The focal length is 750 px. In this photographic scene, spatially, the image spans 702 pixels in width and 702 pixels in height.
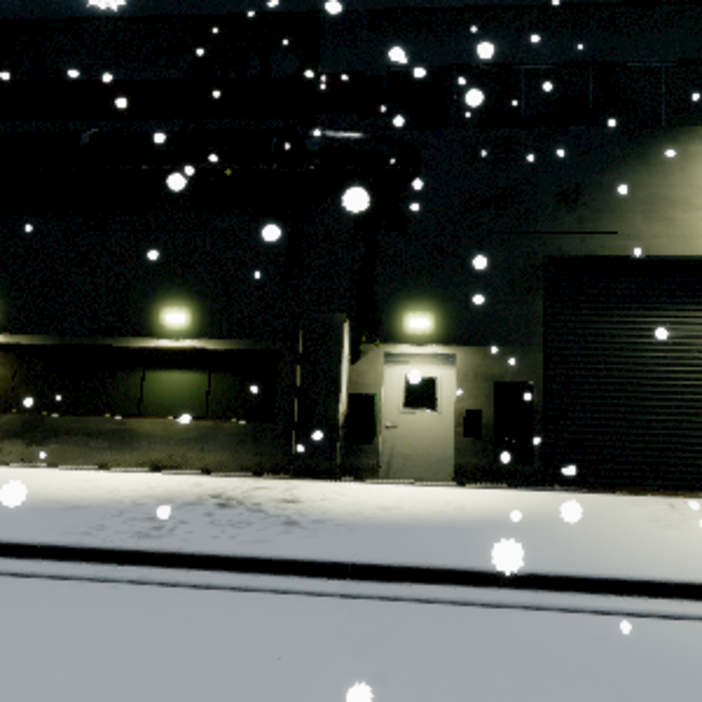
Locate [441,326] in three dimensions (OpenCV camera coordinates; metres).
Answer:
(1.92, -0.57, 15.46)

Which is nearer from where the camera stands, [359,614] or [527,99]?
[359,614]

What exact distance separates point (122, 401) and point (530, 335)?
347 inches

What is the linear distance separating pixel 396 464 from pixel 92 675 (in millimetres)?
9229

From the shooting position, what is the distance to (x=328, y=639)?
764cm

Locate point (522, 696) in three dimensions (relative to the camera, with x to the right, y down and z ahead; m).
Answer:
(1.41, 2.63, 6.31)

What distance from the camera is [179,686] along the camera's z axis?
672 cm

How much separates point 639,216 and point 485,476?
6.04 metres

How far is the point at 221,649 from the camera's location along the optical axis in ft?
24.5

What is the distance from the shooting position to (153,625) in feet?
26.8

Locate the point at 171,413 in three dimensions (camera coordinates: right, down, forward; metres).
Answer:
(-3.60, 1.12, 17.17)

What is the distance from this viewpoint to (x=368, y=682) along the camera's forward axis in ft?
21.9

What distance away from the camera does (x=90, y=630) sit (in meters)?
8.09

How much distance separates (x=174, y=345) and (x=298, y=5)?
7933mm

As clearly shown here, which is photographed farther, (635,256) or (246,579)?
(635,256)

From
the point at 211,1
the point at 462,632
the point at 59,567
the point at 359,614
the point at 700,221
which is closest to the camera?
the point at 462,632

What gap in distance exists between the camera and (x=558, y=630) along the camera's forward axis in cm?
768

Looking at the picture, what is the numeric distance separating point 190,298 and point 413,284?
4.87m

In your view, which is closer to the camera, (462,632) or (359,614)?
(462,632)

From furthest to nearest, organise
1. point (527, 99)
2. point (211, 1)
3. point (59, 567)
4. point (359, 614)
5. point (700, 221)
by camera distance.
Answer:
point (211, 1), point (527, 99), point (700, 221), point (59, 567), point (359, 614)

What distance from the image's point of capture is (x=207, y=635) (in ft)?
25.8

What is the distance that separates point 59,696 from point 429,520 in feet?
19.1

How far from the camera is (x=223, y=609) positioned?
338 inches
